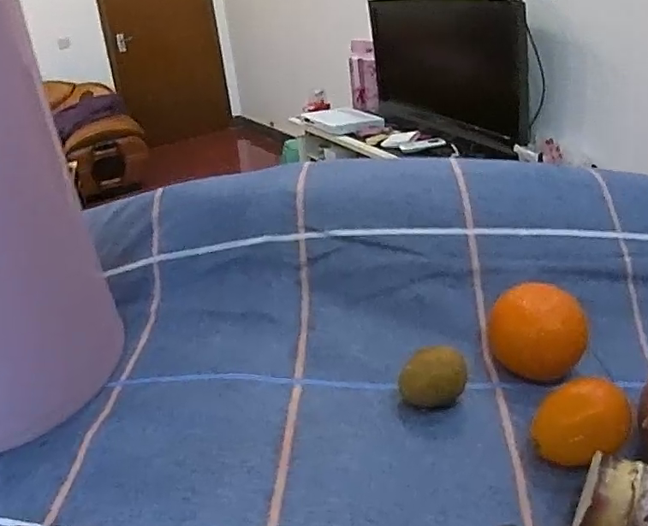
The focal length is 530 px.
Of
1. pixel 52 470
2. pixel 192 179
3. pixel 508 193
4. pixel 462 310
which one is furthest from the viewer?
pixel 192 179

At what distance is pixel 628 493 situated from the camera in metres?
0.13

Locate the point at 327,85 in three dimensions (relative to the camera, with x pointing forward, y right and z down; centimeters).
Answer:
(279.5, 3.8, -98.8)

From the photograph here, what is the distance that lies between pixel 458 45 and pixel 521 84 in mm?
275

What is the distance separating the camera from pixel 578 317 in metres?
0.22

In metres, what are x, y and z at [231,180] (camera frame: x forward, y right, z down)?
(0.310, -0.054, -0.050)

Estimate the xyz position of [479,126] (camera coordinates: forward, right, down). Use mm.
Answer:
(1611, 502, -458)

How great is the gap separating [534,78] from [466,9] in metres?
0.29

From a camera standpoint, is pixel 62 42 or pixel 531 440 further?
pixel 62 42

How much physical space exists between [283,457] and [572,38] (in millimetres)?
1554

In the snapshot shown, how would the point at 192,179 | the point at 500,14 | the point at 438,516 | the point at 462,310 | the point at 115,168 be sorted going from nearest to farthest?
the point at 438,516
the point at 462,310
the point at 500,14
the point at 115,168
the point at 192,179

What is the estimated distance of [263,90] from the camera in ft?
12.06

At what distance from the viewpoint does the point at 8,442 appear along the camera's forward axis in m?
0.20

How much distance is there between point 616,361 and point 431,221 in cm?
12.1

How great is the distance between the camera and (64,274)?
21.9 centimetres

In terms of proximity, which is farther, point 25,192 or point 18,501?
point 25,192

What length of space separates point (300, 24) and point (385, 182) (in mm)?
2896

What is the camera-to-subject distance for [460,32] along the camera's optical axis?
60.32 inches

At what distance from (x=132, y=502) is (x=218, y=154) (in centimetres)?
372.0

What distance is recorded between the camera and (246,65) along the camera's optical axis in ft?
12.53

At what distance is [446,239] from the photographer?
272mm

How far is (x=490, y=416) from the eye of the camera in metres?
0.20

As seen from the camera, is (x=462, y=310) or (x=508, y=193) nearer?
(x=462, y=310)
